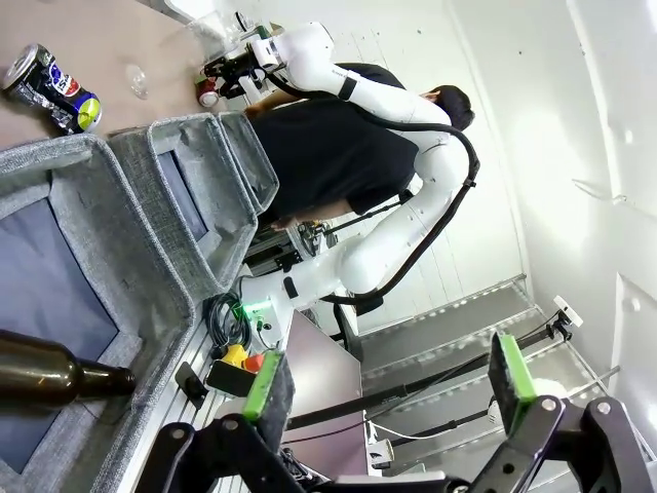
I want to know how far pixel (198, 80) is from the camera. 86 centimetres.
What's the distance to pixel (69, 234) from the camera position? 32 centimetres.
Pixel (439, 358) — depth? 345 centimetres.
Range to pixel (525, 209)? 309 centimetres.
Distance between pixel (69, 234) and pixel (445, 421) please 325 centimetres.
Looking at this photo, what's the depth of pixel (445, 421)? 291 centimetres.
